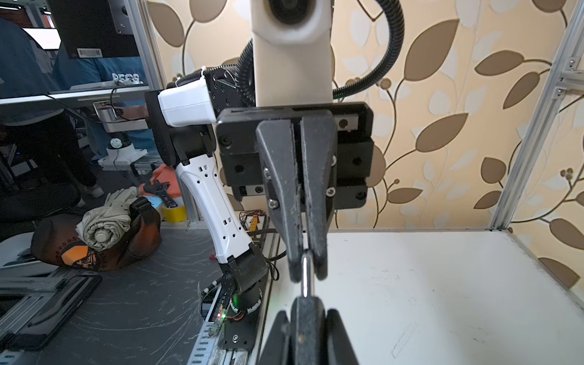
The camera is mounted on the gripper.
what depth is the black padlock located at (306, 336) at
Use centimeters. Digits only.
7.6
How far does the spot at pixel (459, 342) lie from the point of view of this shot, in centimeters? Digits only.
45.1
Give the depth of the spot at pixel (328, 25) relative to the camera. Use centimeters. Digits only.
12.1
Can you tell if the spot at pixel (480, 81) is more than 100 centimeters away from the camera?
No
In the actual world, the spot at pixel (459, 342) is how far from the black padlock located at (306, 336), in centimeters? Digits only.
55.9
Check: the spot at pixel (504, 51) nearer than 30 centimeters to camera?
No
